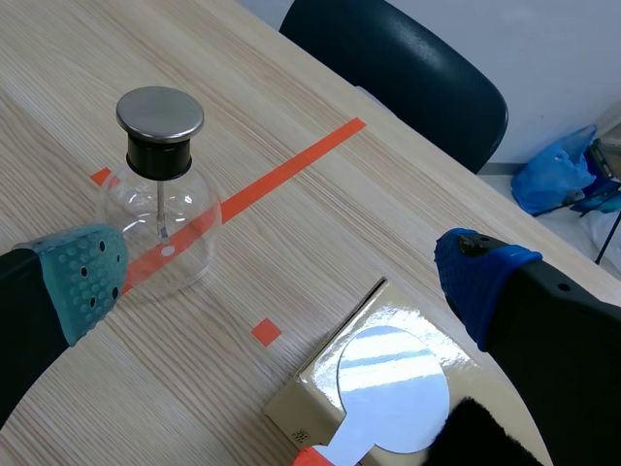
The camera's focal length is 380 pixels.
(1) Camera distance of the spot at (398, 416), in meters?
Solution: The camera sees the spot at (398, 416) at a depth of 0.208 meters.
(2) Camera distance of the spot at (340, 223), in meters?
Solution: The camera sees the spot at (340, 223) at a depth of 0.417 meters.
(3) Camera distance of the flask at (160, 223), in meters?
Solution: The camera sees the flask at (160, 223) at a depth of 0.257 meters.
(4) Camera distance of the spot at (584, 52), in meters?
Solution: The camera sees the spot at (584, 52) at a depth of 1.272 meters.
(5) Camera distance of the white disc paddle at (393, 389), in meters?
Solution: The camera sees the white disc paddle at (393, 389) at a depth of 0.215 meters.
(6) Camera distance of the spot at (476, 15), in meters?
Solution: The camera sees the spot at (476, 15) at a depth of 1.071 meters.
